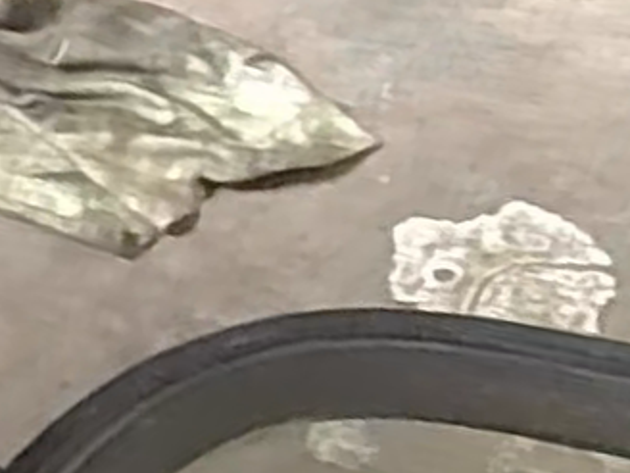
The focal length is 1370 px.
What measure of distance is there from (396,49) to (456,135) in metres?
0.054

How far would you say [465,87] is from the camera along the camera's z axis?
577 millimetres

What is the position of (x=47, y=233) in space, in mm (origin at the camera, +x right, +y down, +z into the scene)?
(-104, -1, 526)

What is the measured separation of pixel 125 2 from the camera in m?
0.598

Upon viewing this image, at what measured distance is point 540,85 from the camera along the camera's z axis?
0.575 meters

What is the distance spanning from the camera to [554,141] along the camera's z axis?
1.836 ft

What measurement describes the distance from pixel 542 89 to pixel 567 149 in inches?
1.26

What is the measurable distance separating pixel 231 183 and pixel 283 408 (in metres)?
0.266

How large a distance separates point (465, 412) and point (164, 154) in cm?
28.3

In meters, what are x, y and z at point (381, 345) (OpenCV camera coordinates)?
(0.013, 0.022, 0.279)

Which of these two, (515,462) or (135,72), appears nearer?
(515,462)

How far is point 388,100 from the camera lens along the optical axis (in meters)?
0.571

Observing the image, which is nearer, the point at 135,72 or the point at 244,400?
the point at 244,400

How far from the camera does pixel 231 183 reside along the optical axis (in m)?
0.534

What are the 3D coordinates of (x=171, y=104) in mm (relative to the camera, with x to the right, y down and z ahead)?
(-59, -55, 566)

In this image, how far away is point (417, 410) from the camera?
0.277 metres

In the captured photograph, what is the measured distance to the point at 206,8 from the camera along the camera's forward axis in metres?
0.601

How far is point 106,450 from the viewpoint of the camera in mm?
265

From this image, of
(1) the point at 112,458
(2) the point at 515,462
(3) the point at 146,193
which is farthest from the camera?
(3) the point at 146,193

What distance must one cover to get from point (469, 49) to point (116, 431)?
0.359 meters

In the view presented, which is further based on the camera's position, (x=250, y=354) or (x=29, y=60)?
(x=29, y=60)

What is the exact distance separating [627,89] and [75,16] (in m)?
0.236

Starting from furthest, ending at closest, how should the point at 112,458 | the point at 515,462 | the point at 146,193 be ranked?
1. the point at 146,193
2. the point at 515,462
3. the point at 112,458
